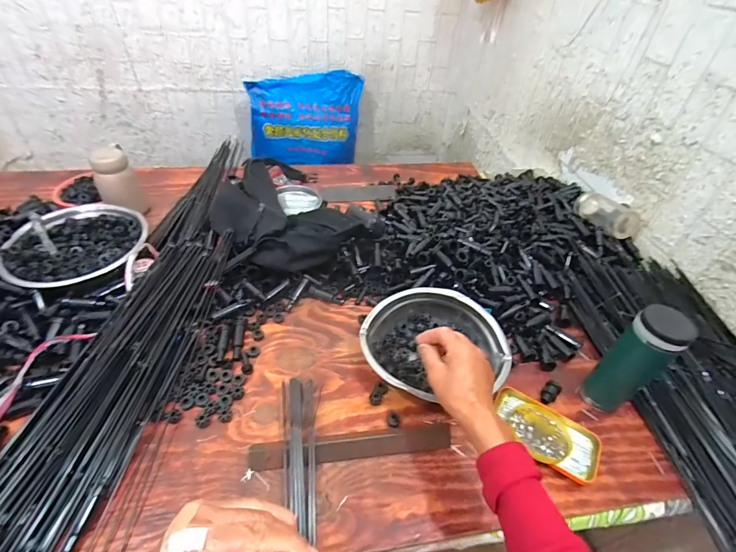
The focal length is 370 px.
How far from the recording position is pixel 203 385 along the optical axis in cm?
55.1

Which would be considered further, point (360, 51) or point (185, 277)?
point (360, 51)

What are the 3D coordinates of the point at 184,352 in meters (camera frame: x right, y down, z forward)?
(-0.281, 0.117, 0.569)

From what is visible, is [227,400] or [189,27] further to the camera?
[189,27]

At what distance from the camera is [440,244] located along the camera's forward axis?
0.701m

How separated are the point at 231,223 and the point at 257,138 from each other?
108.5cm

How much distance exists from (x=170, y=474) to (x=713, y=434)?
0.756 metres

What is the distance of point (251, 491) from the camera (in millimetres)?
459

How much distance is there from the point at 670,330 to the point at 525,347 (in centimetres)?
21.4

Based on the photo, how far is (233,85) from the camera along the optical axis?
5.695ft

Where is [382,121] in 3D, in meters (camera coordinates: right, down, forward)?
(0.077, -0.806, 1.945)

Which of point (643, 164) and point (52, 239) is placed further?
point (643, 164)

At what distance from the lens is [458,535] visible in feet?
1.479

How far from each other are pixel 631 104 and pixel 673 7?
0.588ft

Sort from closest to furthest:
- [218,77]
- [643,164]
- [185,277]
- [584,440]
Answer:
[584,440] < [185,277] < [643,164] < [218,77]

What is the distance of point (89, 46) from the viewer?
1694mm

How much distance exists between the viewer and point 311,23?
5.295 feet

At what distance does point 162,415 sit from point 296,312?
0.256 meters

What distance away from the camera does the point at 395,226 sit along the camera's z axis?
2.716 feet

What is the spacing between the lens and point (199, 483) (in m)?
0.461

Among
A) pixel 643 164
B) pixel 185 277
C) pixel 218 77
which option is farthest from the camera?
pixel 218 77

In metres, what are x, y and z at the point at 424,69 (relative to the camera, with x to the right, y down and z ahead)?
(0.274, -1.004, 1.813)

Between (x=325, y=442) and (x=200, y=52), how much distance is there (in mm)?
1812
